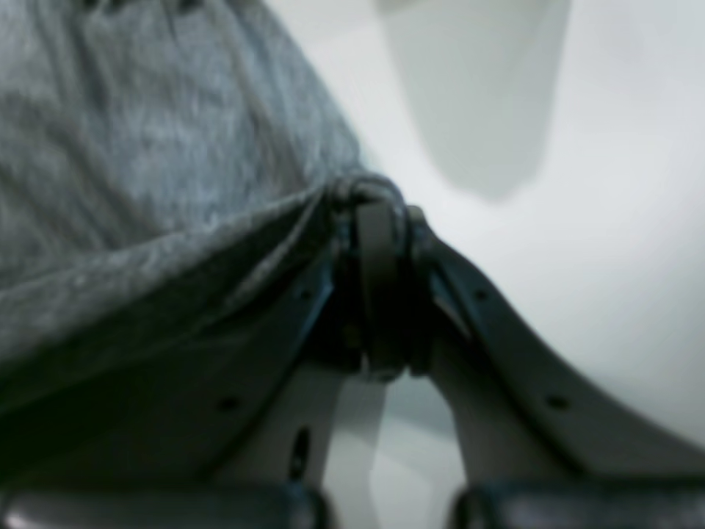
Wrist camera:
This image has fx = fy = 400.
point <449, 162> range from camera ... 207 mm
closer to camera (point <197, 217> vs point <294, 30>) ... Point <197, 217>
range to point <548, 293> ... 176 mm
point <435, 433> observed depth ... 154 mm
